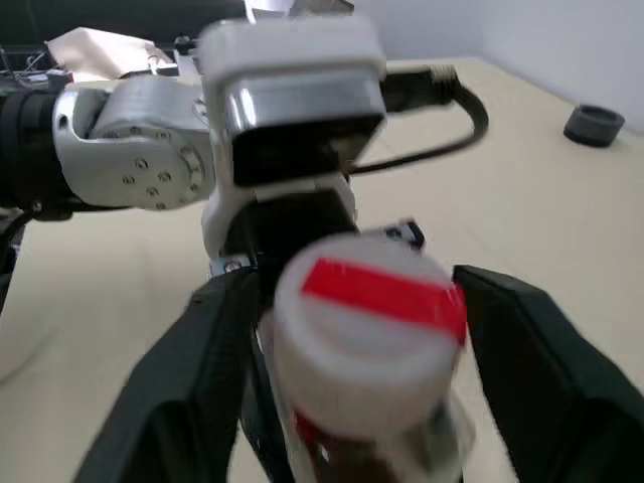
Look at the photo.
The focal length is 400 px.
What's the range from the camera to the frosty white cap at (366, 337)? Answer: 7.9 cm
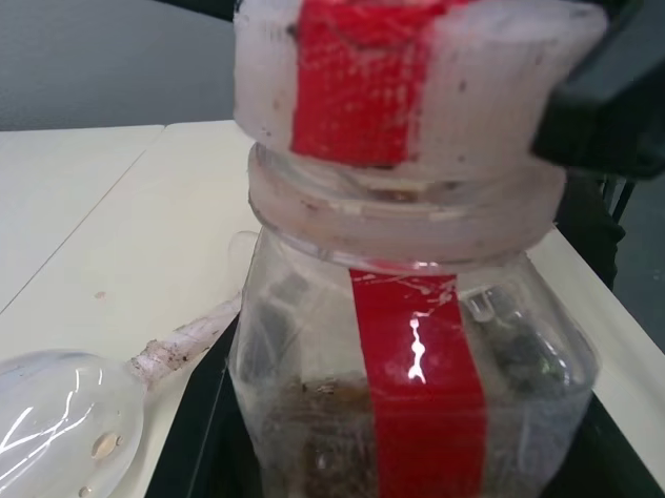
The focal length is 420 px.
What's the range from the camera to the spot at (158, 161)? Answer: 45.6 cm
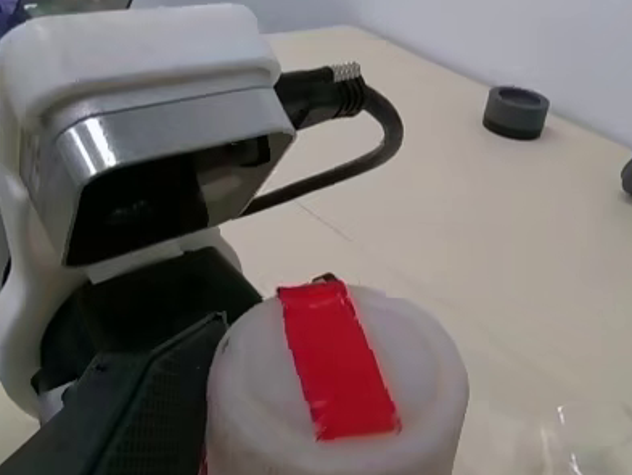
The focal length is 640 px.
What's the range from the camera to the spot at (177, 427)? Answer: 8.0 cm
